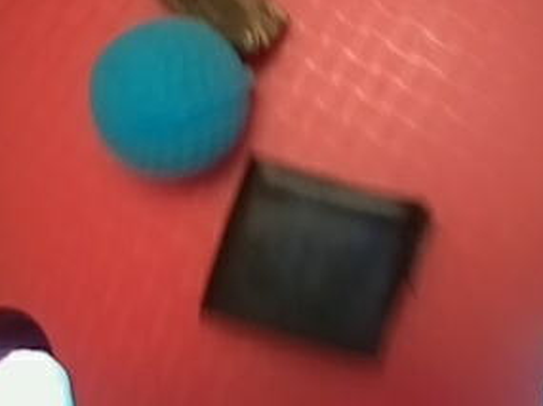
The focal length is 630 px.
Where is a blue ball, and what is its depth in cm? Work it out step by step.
Position in the image: (170, 82)
Endpoints: (106, 144), (233, 52)
Size in pixels = sqrt((233 - 106)^2 + (144 - 52)^2) = 157 px
Real size ≈ 4.0 cm
Depth = focal length * real size / size in pixels = 630 * 4.0 / 157 = 16.1 cm
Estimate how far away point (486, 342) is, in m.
0.176
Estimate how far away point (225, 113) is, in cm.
16.1
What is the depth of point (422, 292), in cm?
17.8
